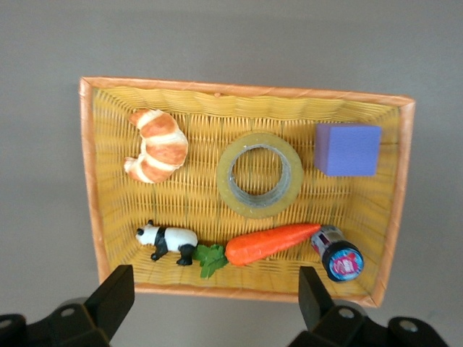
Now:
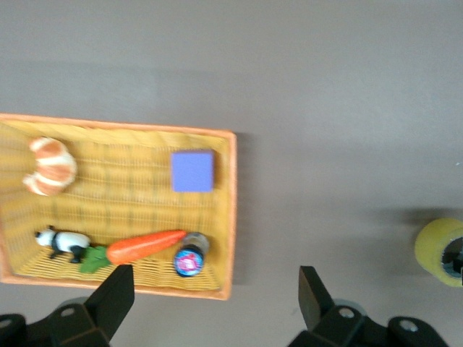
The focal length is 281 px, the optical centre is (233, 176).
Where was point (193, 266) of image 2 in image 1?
[351, 268]
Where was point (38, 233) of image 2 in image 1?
[140, 229]
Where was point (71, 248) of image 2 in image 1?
[181, 247]
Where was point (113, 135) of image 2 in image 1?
[243, 105]
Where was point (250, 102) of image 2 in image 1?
[407, 61]
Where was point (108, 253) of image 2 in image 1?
[227, 252]
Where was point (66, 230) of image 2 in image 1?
[168, 225]
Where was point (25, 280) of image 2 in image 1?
hidden
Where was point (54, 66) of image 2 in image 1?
[159, 18]
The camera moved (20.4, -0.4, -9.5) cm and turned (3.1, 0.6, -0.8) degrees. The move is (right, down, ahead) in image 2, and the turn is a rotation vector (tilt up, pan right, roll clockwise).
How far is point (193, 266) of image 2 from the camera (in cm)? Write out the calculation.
Match in image 1: (351, 268)
Lens distortion: small
With the camera's turn undone = (351, 268) rotated by (-3.1, -0.6, 0.8) degrees = (348, 286)
Shift in x = 348 - 193 = 155 px
Pixels from centre = 348 - 233 = 115 px
Depth = (focal length × move right - pixels from centre × move ahead) / shift = (281 × 20.4 - 115 × (-9.5)) / 155 = (5732.4 - (-1092.5)) / 155 = 6824.9 / 155 = 44.0 cm
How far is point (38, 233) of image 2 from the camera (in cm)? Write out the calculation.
Match in image 1: (140, 229)
Lens distortion: small
With the camera's turn undone = (140, 229) rotated by (-3.1, -0.6, 0.8) degrees = (135, 244)
Shift in x = 135 - 38 = 97 px
Pixels from centre = 135 - 233 = -98 px
Depth = (focal length × move right - pixels from centre × move ahead) / shift = (281 × 20.4 - (-98) × (-9.5)) / 97 = (5732.4 - 931) / 97 = 4801.4 / 97 = 49.5 cm
